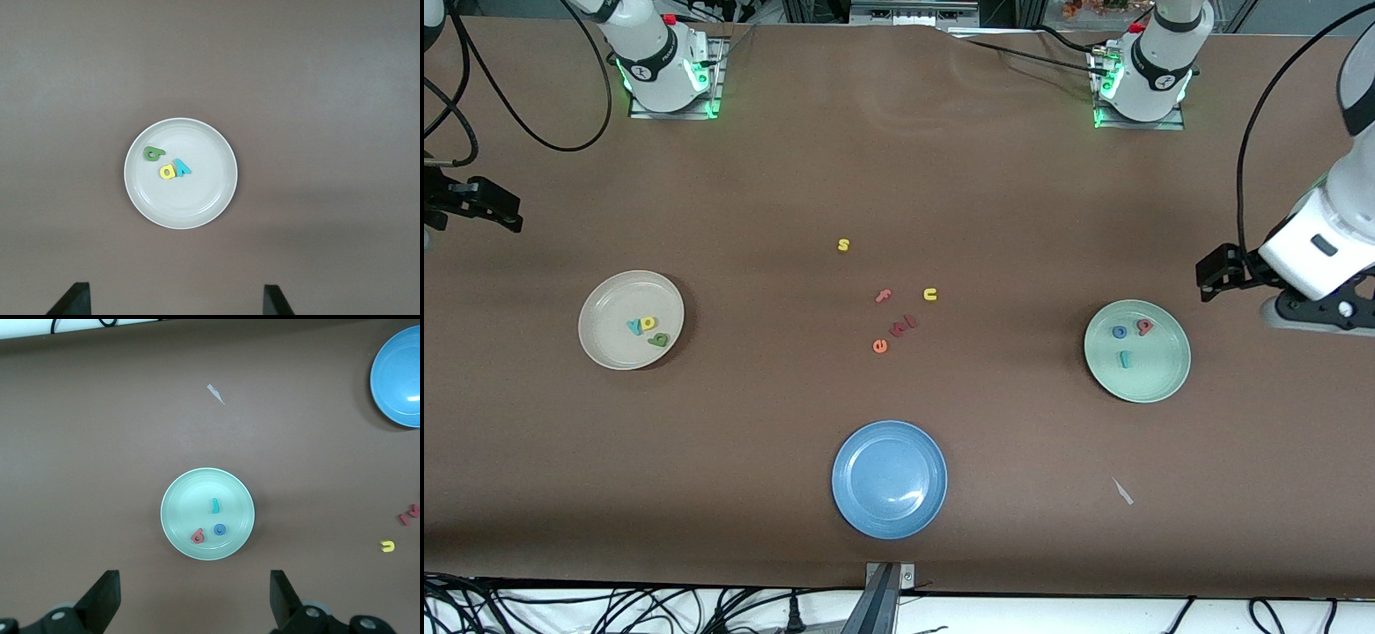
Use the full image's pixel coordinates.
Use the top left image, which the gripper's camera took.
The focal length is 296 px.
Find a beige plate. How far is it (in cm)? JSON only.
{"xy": [198, 201], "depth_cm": 54.6}
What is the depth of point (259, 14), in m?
0.49
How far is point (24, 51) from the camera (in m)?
0.49
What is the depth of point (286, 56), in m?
0.50
